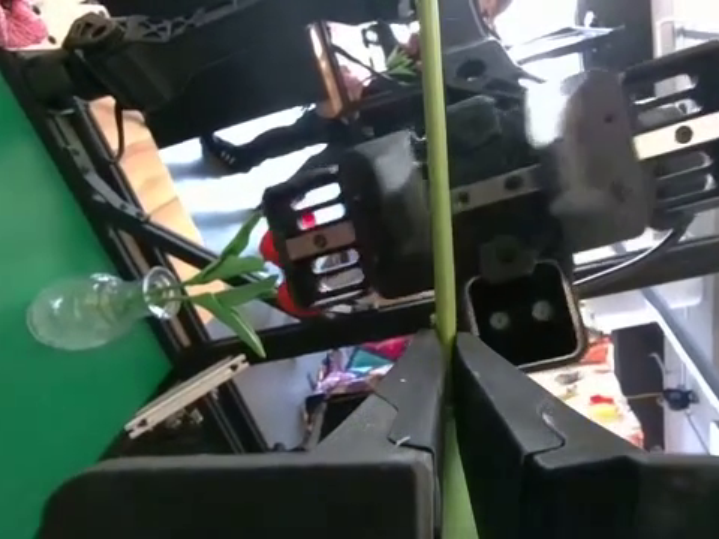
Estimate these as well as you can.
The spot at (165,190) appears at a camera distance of 0.734 m.
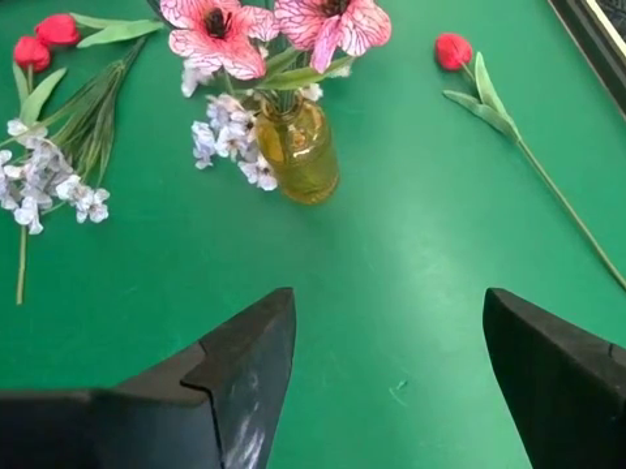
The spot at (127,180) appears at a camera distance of 0.477 m.
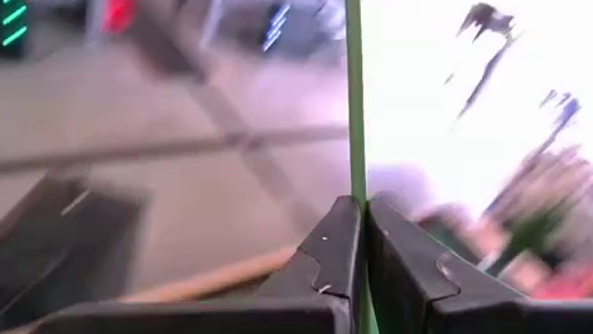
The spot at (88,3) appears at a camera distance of 2.686 m.
